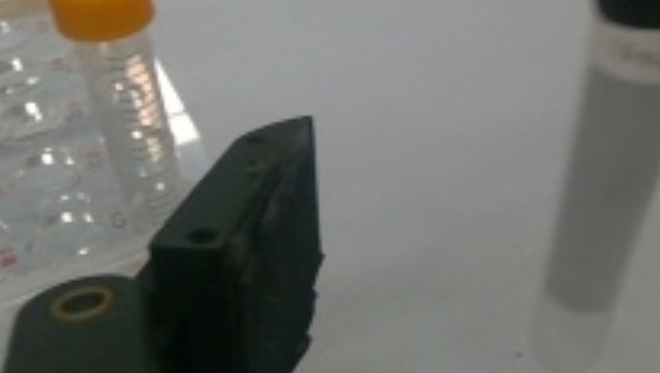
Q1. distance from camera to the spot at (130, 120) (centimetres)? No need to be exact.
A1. 18 cm from the camera.

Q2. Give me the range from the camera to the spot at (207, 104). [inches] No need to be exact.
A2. Roughly 13 in from the viewpoint.

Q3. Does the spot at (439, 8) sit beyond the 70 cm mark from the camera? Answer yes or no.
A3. No.

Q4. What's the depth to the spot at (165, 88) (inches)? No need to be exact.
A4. Depth: 13 in.

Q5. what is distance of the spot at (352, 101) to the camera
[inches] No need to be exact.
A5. Roughly 13 in from the viewpoint.

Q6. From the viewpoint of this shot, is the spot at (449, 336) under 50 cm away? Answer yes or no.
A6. Yes.

